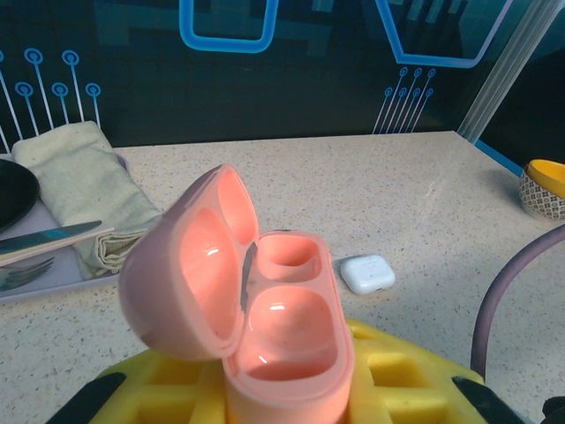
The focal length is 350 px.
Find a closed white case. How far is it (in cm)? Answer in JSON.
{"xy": [367, 273], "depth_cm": 38.0}
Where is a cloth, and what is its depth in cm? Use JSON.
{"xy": [84, 190], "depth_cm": 38.8}
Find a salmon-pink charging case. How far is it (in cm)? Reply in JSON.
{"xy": [265, 309], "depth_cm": 6.9}
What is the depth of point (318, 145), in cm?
62.1
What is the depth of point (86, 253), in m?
0.334
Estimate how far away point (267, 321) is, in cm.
6.7
